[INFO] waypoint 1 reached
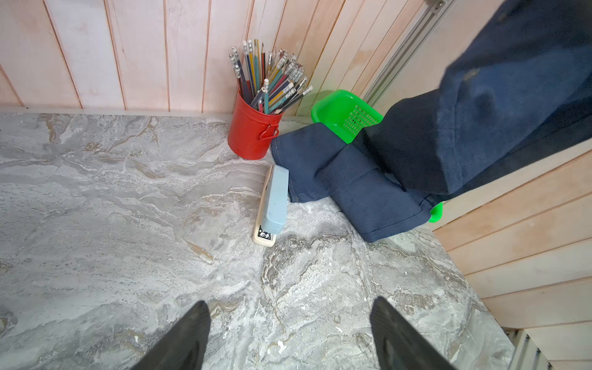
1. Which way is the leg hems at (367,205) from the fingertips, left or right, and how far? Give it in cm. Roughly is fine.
Roughly 15 cm to the right.
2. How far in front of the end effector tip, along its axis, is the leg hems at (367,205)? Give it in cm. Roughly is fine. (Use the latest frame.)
Roughly 29 cm.
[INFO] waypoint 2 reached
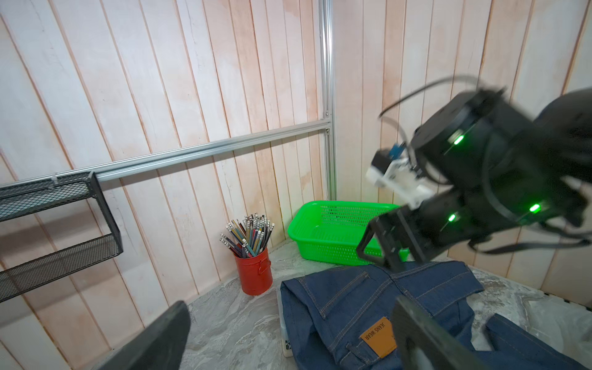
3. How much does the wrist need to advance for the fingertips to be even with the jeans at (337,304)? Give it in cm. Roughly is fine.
Roughly 21 cm.
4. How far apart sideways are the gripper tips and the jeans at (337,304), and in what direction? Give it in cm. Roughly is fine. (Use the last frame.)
I'd say 9 cm to the right.
